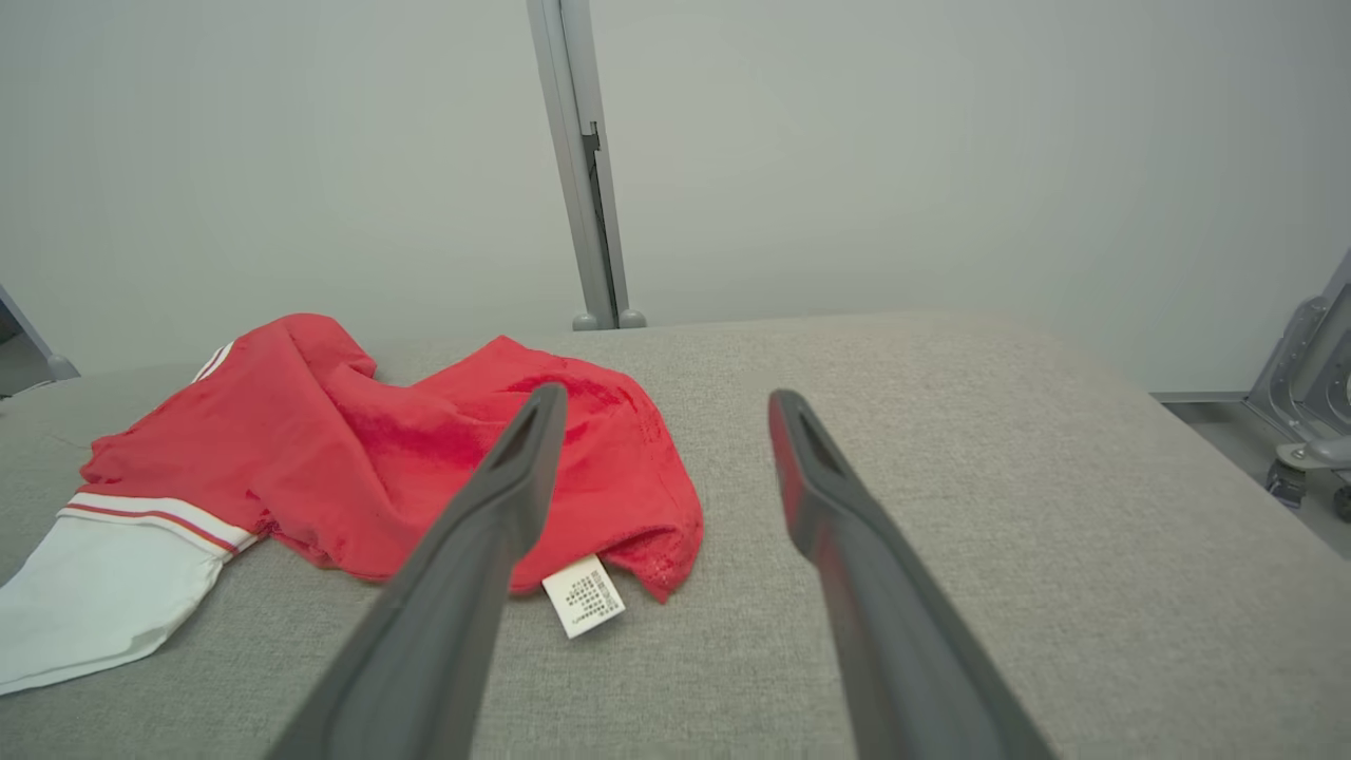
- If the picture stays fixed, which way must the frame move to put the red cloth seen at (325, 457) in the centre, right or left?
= left
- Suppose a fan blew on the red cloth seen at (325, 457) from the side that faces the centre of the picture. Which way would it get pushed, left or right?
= left
